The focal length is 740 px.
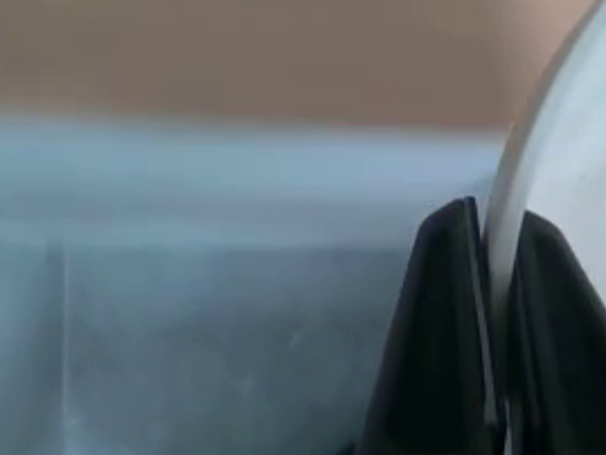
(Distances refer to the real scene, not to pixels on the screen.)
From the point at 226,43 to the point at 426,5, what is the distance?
71 mm

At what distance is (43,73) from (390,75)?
110 mm

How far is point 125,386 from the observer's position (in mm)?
905

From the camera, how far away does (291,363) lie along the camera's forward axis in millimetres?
921

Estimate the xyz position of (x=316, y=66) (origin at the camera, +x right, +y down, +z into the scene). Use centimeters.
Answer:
(0.6, -5.4, 25.6)

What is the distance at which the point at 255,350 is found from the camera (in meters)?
0.92

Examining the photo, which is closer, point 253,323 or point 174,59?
point 174,59

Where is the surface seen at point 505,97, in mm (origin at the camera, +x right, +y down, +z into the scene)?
(73, -47, 260)

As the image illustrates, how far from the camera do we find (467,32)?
26.1 centimetres

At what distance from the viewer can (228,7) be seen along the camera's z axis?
255 mm

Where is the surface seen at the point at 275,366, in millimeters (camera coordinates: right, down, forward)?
(-31, 171, 919)

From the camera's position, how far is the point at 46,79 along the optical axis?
248 millimetres

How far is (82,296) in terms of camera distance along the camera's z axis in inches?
35.38

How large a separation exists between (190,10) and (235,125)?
0.130 feet

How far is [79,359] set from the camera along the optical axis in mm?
901

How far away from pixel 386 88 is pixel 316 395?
716mm

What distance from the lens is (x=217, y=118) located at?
0.825 ft

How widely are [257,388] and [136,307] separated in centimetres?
17.3

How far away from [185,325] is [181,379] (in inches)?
2.59
